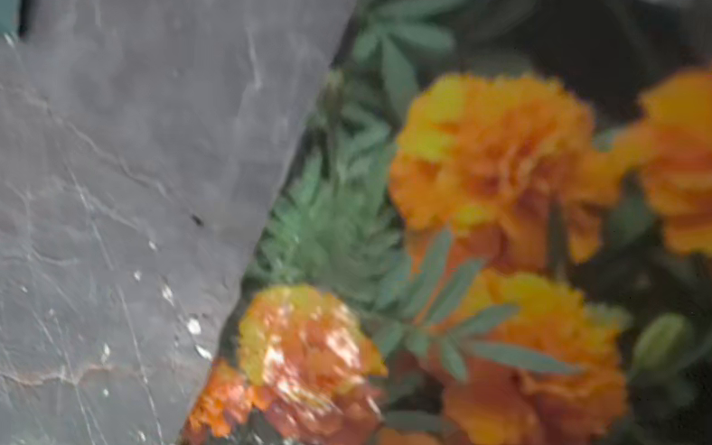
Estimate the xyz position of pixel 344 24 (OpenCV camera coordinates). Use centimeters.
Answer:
(-0.3, -3.1, 11.2)

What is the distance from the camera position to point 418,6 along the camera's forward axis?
107 millimetres

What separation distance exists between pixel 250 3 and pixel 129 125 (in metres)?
0.036

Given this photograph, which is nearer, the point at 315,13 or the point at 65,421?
the point at 315,13

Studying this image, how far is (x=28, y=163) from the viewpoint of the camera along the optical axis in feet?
0.472

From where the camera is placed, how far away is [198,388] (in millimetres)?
134

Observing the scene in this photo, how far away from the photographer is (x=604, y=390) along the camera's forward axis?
103 mm

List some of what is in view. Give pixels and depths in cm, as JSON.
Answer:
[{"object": "flat marigold packet", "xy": [539, 341], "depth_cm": 10.5}]

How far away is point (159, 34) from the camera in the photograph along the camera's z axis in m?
0.126

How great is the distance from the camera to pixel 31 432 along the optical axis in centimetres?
15.8

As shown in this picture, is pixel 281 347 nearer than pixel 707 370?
No

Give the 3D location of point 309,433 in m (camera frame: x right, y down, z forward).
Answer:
(-0.009, 0.040, 0.121)

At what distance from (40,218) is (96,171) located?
25mm

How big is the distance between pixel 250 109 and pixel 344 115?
0.065 ft

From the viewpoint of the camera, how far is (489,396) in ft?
0.355

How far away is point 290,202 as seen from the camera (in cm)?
11.7

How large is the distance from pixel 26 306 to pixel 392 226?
0.106 metres

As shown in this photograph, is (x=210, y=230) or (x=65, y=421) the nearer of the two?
(x=210, y=230)
